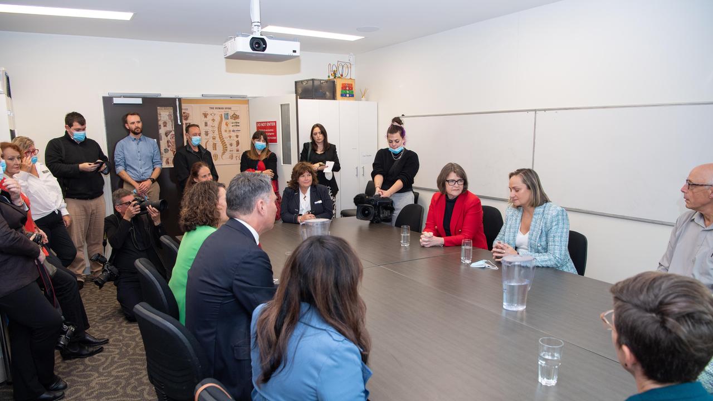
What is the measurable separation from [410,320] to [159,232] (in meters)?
2.70

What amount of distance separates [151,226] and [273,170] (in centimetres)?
250

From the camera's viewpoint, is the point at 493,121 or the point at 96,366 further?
the point at 493,121

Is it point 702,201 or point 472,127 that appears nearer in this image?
point 702,201

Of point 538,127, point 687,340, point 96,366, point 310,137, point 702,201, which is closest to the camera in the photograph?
point 687,340

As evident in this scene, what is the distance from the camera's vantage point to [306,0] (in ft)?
13.6

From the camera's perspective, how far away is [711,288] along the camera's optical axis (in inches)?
89.4

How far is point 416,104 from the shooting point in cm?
625

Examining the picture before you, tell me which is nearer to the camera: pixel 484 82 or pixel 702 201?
pixel 702 201

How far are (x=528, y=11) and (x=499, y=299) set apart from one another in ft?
11.8

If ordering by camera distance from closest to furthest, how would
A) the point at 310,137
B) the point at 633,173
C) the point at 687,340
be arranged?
the point at 687,340
the point at 633,173
the point at 310,137

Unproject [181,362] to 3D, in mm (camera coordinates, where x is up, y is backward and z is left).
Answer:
(-574, -1608, 620)

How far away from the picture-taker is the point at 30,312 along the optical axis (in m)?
2.65

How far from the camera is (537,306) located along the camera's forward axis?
213 cm

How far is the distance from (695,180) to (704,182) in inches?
1.7

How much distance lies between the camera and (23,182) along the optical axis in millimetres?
4199

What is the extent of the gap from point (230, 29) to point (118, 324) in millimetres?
3475

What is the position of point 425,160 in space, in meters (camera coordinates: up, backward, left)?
(0.54, -6.19, -0.94)

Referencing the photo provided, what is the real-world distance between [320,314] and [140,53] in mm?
5865

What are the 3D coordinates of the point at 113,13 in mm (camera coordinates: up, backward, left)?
(1873, -4527, 2424)

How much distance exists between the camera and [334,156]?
20.1 feet

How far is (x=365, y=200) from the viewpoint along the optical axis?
4246 mm

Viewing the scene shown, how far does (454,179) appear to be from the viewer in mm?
3477
